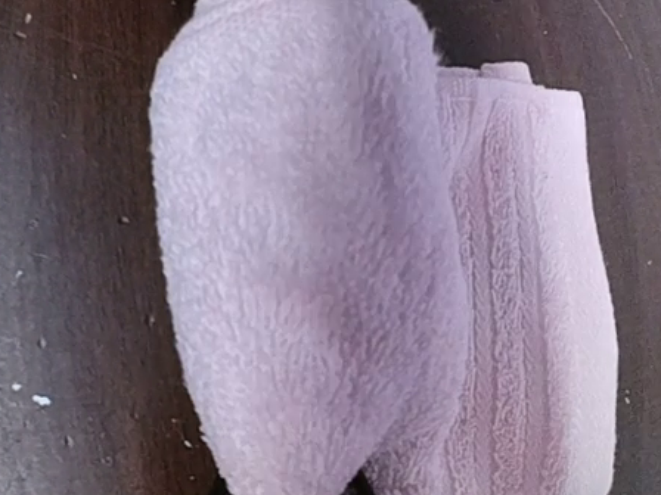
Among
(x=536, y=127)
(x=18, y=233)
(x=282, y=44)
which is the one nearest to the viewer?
(x=282, y=44)

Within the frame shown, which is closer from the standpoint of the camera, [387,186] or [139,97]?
[387,186]

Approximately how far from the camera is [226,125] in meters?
0.07

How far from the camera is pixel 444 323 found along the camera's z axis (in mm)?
78

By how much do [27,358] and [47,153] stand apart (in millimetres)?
52

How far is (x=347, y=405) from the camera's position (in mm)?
69

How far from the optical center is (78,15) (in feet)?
0.37

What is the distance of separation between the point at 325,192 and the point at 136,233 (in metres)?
0.07

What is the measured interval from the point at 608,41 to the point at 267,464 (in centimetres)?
20.7

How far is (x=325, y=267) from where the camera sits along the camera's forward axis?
0.225 ft

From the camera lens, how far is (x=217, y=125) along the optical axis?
71mm

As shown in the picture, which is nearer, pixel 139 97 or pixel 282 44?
pixel 282 44

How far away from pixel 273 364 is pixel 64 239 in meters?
0.07

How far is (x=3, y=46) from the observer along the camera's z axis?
10.6 centimetres

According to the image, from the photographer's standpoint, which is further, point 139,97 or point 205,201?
point 139,97

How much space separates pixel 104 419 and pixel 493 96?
0.433 feet

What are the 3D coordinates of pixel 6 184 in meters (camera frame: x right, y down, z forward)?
(-0.080, -0.014, 0.106)

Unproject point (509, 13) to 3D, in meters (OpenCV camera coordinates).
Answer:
(0.067, -0.083, 0.161)

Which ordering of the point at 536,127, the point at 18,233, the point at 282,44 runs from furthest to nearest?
the point at 536,127, the point at 18,233, the point at 282,44

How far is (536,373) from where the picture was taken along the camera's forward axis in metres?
0.13

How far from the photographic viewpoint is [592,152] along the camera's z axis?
6.61 inches

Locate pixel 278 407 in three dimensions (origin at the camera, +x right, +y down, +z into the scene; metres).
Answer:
(-0.007, 0.022, 0.067)

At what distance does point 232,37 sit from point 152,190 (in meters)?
0.06
